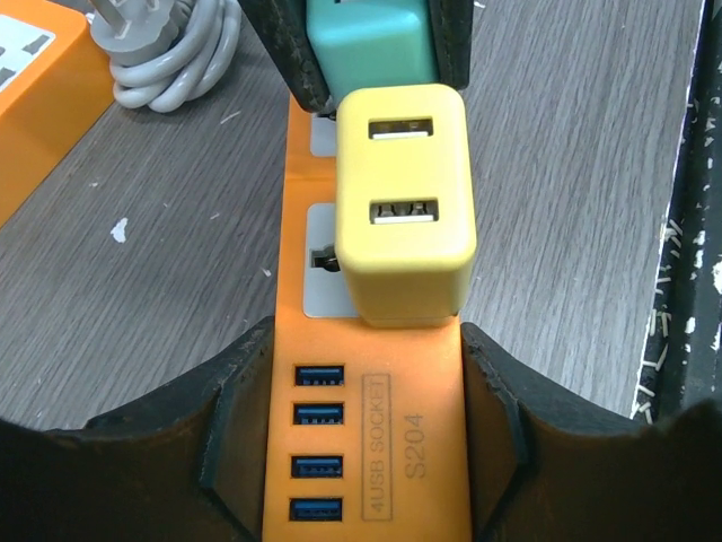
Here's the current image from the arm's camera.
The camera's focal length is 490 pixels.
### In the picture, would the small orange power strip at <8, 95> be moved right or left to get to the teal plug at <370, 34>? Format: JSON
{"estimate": "right"}

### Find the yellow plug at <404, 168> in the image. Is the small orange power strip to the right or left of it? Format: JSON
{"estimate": "left"}

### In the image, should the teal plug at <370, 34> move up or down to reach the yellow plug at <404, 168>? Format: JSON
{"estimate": "down"}

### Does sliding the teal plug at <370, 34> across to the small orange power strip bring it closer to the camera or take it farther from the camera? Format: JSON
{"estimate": "farther"}

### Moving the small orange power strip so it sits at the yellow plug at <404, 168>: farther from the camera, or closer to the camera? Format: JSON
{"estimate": "closer"}

